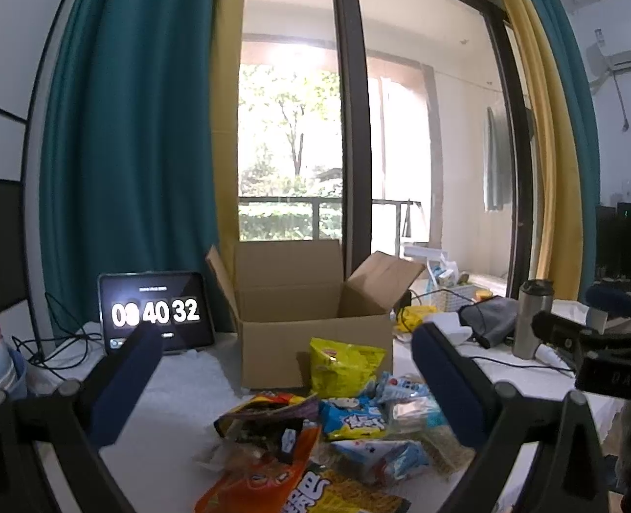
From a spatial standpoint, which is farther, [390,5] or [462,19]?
[462,19]

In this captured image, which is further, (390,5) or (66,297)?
(390,5)

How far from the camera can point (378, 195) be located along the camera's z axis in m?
0.930

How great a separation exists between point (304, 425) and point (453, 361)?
0.267 metres

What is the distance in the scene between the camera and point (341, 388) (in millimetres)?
412

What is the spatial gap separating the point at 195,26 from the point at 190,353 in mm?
712

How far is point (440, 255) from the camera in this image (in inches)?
32.56

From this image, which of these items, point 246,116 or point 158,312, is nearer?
point 158,312

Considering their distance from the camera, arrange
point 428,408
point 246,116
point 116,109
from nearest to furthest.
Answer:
1. point 428,408
2. point 116,109
3. point 246,116

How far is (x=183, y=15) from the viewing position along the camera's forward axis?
462 millimetres

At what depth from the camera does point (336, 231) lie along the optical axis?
35.46 inches

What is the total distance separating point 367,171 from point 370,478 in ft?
2.462

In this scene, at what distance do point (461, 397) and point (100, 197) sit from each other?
27.61 inches

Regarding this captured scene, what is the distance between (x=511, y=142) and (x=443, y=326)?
971mm

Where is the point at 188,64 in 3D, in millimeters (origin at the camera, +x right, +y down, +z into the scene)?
(-261, -406, 498)

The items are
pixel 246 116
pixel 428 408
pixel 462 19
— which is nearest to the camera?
pixel 428 408

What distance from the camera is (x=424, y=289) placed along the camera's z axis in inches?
33.71

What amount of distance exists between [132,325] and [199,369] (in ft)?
0.552

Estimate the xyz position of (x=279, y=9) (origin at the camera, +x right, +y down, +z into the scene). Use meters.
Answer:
(-0.093, -0.782, 0.710)

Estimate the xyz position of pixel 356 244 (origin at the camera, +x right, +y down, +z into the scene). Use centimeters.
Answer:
(11.6, -3.4, 84.9)

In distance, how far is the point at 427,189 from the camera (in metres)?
0.995

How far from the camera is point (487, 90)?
103.0 cm

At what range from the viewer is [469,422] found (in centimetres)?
6.9
